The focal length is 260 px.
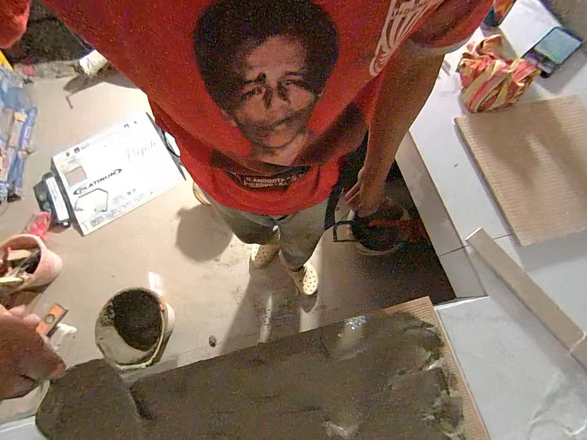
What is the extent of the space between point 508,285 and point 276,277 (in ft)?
3.195

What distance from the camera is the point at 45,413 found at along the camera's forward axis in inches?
12.89

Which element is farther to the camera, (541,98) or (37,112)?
(37,112)

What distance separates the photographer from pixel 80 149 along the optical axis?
5.154 feet

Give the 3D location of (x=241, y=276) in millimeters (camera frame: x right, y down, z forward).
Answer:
(-260, 280, 1309)

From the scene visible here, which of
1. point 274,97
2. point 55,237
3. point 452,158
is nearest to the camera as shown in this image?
point 274,97

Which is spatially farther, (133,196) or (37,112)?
(37,112)

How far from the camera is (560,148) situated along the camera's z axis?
0.579 m

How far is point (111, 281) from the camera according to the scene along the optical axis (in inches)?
51.68

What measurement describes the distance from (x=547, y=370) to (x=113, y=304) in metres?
1.331

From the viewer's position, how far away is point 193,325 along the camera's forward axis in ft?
4.088

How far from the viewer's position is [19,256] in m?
1.119

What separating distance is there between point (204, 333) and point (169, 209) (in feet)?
2.190

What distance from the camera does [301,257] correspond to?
112.8 cm

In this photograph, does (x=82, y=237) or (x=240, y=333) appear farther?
(x=82, y=237)

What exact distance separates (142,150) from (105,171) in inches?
9.27

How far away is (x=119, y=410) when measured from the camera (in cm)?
37.5

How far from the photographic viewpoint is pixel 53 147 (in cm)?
159.3

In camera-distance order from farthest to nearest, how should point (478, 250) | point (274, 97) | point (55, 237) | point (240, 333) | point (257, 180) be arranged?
point (55, 237) → point (240, 333) → point (478, 250) → point (257, 180) → point (274, 97)

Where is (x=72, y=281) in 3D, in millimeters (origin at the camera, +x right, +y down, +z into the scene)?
(-1100, 306, 1311)

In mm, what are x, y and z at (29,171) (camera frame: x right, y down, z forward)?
(-1538, -284, 1533)

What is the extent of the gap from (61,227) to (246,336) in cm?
114.3

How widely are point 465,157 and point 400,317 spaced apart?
0.360m
